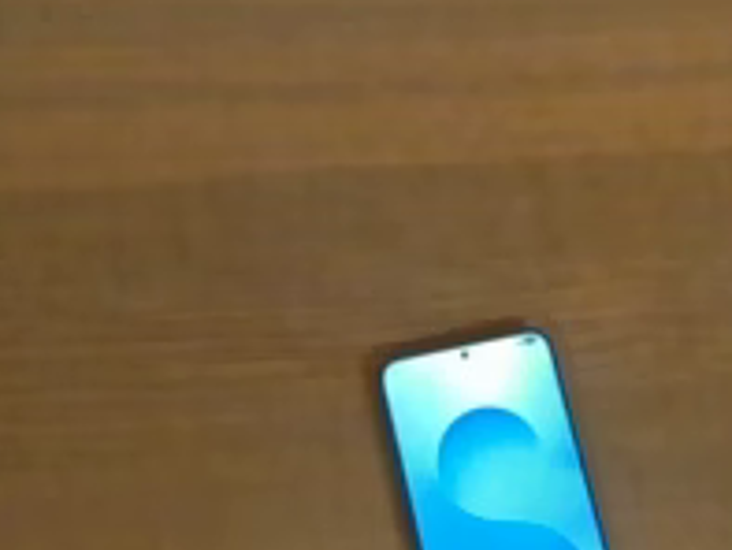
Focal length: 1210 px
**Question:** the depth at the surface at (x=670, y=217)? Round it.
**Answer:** About 54 cm.

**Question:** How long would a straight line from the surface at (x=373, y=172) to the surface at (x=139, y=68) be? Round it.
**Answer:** About 11 cm.

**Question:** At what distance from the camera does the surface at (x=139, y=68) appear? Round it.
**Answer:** About 53 cm.

